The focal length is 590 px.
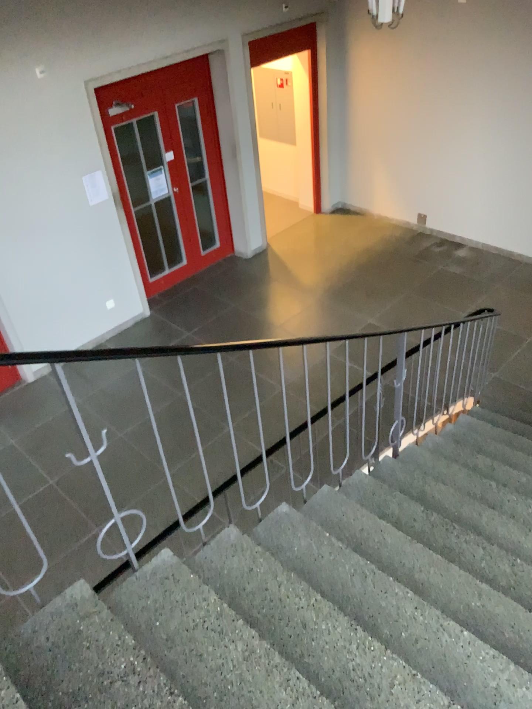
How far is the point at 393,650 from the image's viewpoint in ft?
6.67

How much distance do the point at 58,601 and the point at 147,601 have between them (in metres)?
0.28

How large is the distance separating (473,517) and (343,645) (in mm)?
1317

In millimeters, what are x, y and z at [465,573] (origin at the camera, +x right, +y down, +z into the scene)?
(841, 949, 2482)

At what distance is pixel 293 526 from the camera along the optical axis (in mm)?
2482

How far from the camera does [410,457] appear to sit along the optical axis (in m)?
3.58

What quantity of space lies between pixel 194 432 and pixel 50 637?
2.44ft

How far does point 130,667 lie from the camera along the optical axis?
1.61 m

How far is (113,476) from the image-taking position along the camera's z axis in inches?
169

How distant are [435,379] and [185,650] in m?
2.44

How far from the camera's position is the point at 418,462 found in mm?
3512

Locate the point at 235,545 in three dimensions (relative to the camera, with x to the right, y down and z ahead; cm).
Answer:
(-11, 77, 230)

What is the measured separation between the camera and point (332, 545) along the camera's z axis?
2.40 meters

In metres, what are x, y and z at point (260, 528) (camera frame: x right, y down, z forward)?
(-0.02, 0.76, 2.48)

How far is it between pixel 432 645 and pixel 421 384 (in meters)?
1.77

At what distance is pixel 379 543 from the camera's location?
8.30ft

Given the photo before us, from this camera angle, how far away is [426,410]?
148 inches
